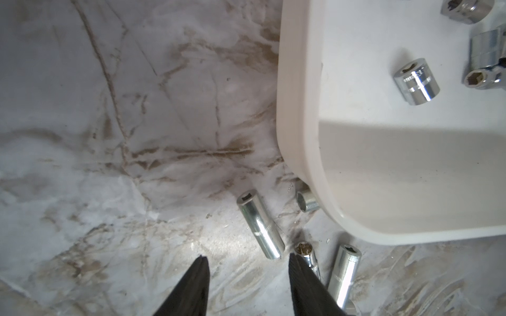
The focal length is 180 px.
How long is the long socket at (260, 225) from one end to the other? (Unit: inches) It measures roughly 2 inches.
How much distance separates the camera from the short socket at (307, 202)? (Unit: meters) It's roughly 0.13 meters from the lens.
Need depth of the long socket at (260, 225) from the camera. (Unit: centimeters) The long socket at (260, 225) sits about 12 centimeters away.
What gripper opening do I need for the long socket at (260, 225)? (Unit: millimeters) 17 millimeters wide.
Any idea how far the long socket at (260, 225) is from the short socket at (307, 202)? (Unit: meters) I get 0.04 meters.
